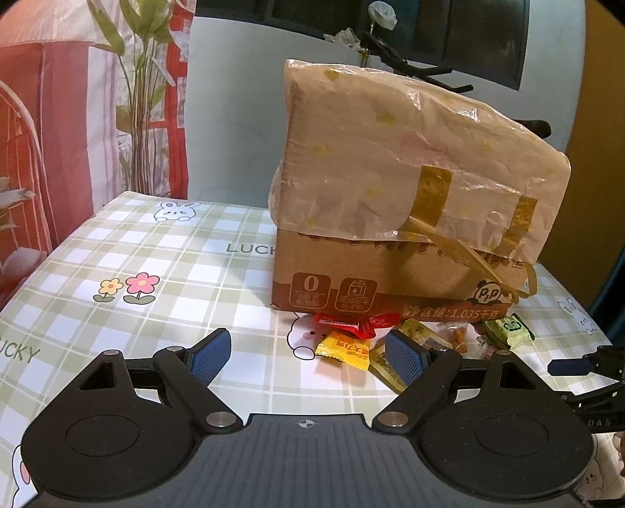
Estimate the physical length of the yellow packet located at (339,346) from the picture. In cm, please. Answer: approximately 4.2 cm
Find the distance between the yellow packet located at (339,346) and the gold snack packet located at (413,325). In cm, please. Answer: approximately 10.0 cm
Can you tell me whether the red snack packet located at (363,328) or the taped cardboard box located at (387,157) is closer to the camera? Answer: the taped cardboard box
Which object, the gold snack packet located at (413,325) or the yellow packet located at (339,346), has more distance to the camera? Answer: the gold snack packet
